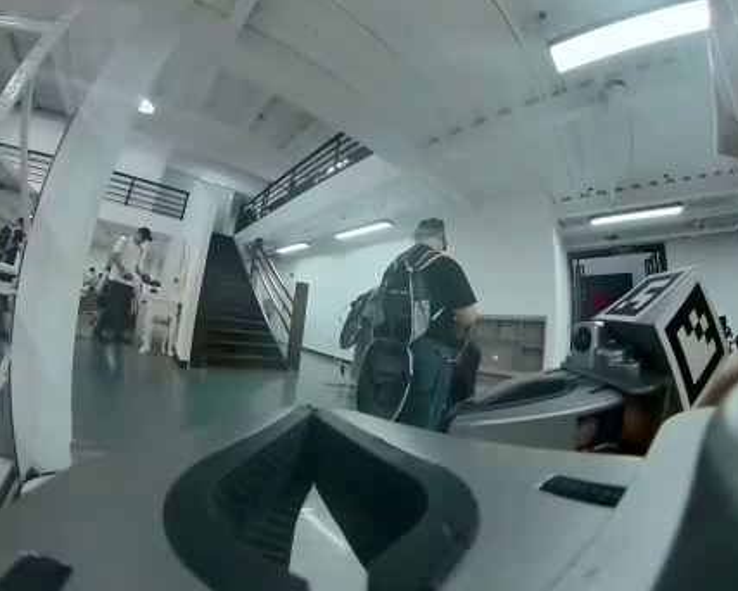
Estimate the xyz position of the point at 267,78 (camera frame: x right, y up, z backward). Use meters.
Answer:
(-0.639, 1.481, -1.328)

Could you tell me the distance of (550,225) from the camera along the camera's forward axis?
277.8 cm

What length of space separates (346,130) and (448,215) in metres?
2.216

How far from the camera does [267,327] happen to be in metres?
4.096

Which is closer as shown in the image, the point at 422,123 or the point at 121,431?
the point at 121,431

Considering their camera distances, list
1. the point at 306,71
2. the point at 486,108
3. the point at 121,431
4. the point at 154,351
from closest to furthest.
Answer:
the point at 121,431 → the point at 306,71 → the point at 486,108 → the point at 154,351

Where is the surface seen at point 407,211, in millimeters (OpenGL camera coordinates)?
(649, 1363, -4179)

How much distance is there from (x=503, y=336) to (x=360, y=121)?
9.002ft

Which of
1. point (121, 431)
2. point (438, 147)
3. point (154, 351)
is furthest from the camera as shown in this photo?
point (154, 351)

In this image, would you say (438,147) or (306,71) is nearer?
(306,71)

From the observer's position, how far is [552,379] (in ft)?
0.595

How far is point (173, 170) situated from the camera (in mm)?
5451

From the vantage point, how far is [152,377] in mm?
1948

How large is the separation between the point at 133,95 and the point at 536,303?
12.614ft

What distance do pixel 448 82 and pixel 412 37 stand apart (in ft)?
1.609

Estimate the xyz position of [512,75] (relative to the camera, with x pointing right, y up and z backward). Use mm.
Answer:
(1153, 1582, -1486)

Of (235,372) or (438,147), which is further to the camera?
(235,372)

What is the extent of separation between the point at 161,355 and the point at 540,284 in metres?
4.776

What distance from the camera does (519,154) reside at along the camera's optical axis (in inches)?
92.94

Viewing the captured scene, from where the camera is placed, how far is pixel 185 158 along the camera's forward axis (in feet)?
18.673

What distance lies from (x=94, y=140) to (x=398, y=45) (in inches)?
74.98

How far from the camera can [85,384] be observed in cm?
127.4

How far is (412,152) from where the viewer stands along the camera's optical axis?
2.401m
